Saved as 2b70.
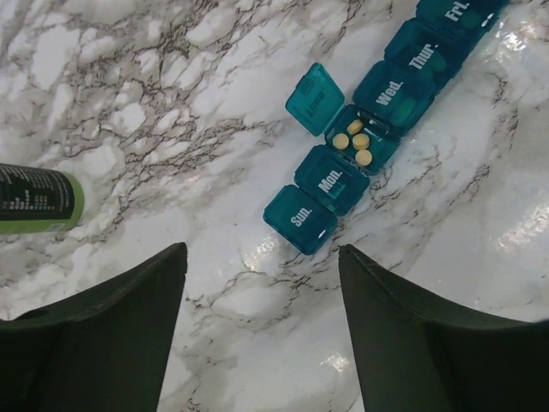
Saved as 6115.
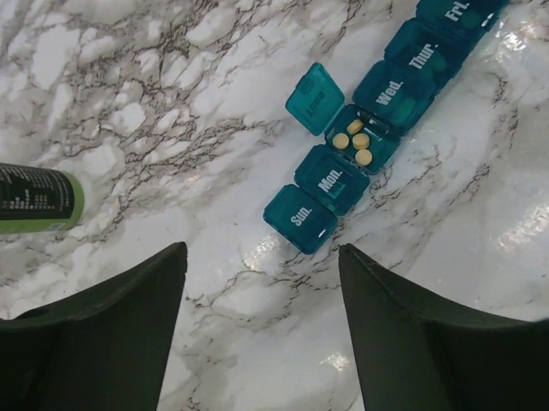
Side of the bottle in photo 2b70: left.
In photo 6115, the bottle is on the left.
